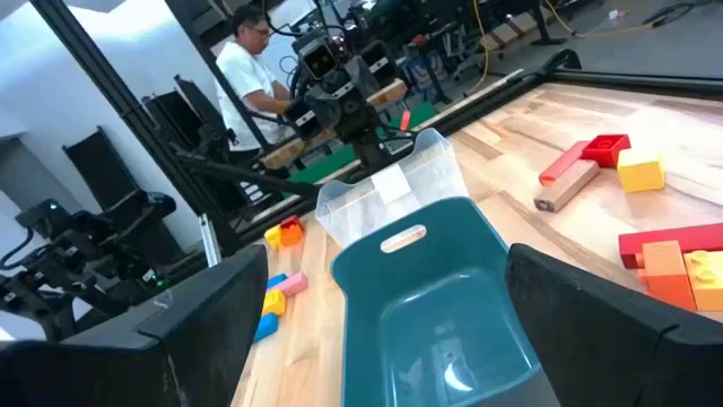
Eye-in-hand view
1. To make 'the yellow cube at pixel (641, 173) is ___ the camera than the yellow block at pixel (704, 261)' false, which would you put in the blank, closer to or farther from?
Closer to
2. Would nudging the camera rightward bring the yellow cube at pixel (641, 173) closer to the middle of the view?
Yes
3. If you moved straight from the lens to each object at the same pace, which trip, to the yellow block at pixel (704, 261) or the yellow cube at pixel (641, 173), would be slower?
The yellow cube
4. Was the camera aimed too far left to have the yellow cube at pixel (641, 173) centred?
Yes
